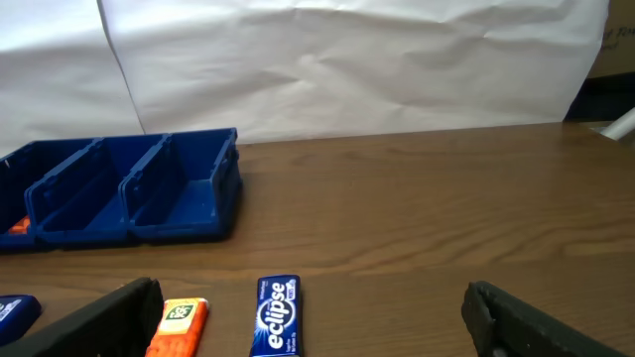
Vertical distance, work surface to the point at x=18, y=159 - 7.4 cm.
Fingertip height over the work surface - 17.1 cm.
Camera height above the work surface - 24.8 cm.
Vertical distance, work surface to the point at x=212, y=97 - 9.6 cm.
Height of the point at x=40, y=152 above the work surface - 6.8 cm.
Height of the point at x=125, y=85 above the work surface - 12.7 cm.
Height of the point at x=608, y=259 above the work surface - 0.0 cm.
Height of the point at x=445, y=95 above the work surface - 7.0 cm.
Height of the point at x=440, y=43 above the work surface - 16.1 cm.
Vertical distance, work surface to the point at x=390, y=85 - 9.5 cm.
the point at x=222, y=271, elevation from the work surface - 0.0 cm.
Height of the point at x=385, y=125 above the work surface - 2.0 cm.
